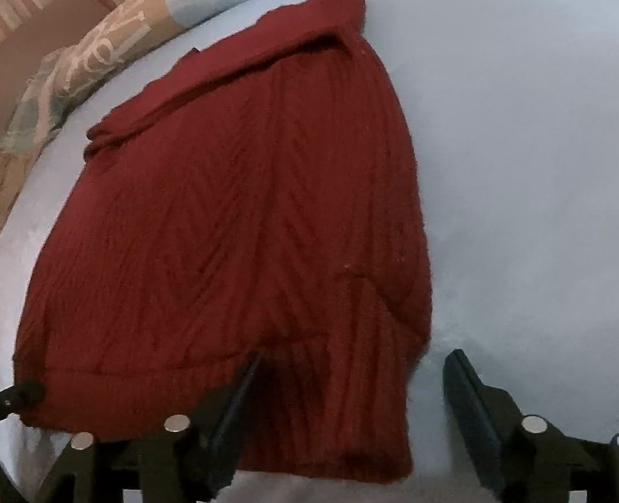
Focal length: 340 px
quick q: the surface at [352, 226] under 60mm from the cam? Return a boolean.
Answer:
False
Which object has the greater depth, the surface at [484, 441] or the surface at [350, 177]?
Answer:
The surface at [350, 177]
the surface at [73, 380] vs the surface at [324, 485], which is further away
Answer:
The surface at [73, 380]
